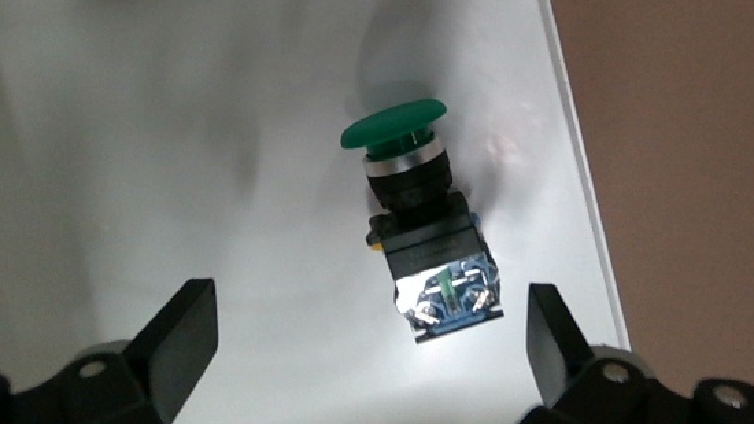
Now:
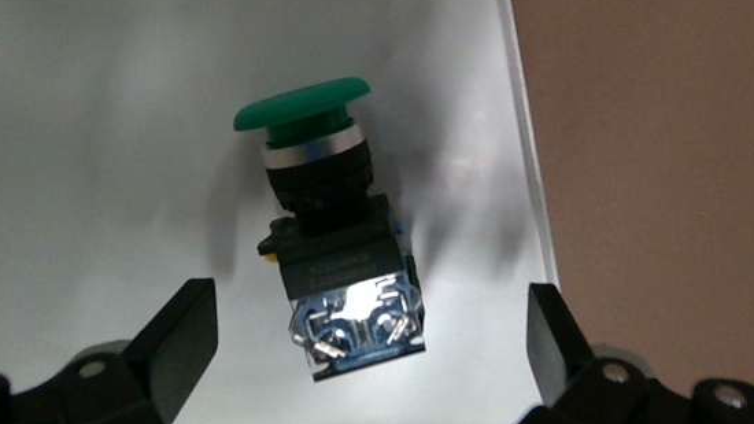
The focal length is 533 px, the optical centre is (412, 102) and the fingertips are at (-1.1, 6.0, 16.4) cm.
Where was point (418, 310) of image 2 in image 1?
[496, 284]
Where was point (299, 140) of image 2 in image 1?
[393, 154]
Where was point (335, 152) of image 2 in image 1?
[422, 162]
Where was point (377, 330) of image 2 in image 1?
[464, 300]
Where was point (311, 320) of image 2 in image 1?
[412, 295]
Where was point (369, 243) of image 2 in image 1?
[453, 232]
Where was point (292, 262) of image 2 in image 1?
[394, 250]
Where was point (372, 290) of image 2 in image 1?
[459, 269]
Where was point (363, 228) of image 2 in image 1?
[448, 221]
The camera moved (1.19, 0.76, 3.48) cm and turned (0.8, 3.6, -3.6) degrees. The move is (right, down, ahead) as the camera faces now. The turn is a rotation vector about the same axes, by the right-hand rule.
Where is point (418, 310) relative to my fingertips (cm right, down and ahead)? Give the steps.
Match in image 1: (496, 284)
Lens distortion: small
Corrected for the turn = (496, 284) rotated by (-0.8, -3.6, 3.6) degrees = (451, 295)
Shift in x = 451 - 418 = 33 px
Pixels from centre = 451 - 412 = 39 px
Depth = (focal length * move right - pixels from centre * move ahead) / shift = (533 * 1.19 - 39 * 3.48) / 33 = (634.27 - 135.72) / 33 = 498.55 / 33 = 15.1 cm
Right of the camera = (x - centre x) * depth / focal length = (418 - 412) * 15.1 / 533 = 0.2 cm
Down from the camera = (y - centre y) * depth / focal length = (310 - 102) * 15.1 / 533 = 5.9 cm
Offset = (right, down, depth) - fingertips = (0.2, 5.9, 15.1) - (-1.1, 6.0, 16.4) = (1.3, -0.1, -1.3) cm
Would the fingertips close on that exact spot? yes
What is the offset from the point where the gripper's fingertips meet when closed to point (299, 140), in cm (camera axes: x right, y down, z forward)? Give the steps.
Match in image 1: (393, 154)
Lens distortion: small
Corrected for the turn = (393, 154) rotated by (-0.8, -3.6, 3.6) degrees = (356, 159)
Shift in x = 356 - 299 = 57 px
Pixels from centre = 356 - 412 = -56 px
Depth = (focal length * move right - pixels from centre * move ahead) / shift = (533 * 1.19 - (-56) * 3.48) / 57 = (634.27 - (-194.88)) / 57 = 829.15 / 57 = 14.5 cm
Right of the camera = (x - centre x) * depth / focal length = (299 - 412) * 14.5 / 533 = -3.1 cm
Down from the camera = (y - centre y) * depth / focal length = (140 - 102) * 14.5 / 533 = 1.0 cm
Offset = (right, down, depth) - fingertips = (-3.1, 1.0, 14.5) - (-1.1, 6.0, 16.4) = (-2.0, -5.0, -1.9) cm
Would the fingertips close on that exact spot? no
